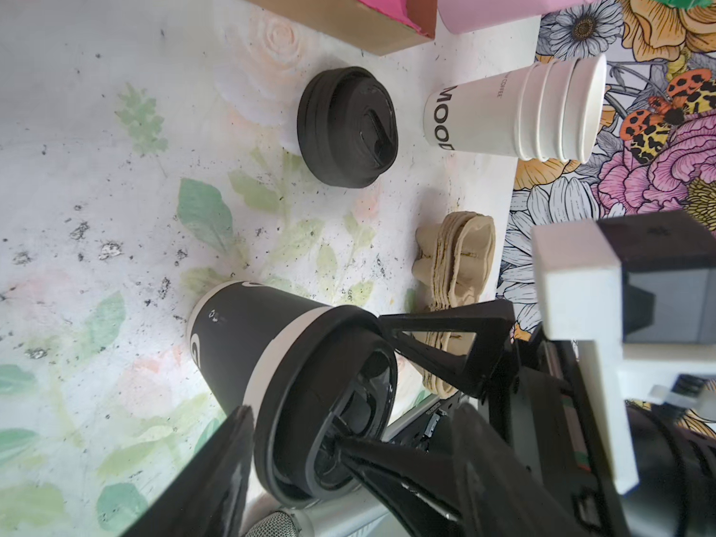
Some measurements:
> I'm aiming for the black lid at pixel (285, 402): left or right from here?
A. left
B. right
A
> What would it take, sideways and vertically, for the arm to point at the brown cardboard tray at pixel (305, 9)?
A. left 0.034 m, up 0.121 m
B. left 0.034 m, down 0.121 m
C. right 0.034 m, up 0.121 m
D. right 0.034 m, down 0.121 m
A
> Along the approach vector, what's the offset from the TCP to the brown cardboard tray at pixel (305, 9)?
A. 0.278 m
B. 0.198 m
C. 0.100 m
D. 0.140 m
B
> how far ahead of the gripper tips is the black lid at pixel (285, 402) along its axis
A. 0.029 m
B. 0.051 m
A
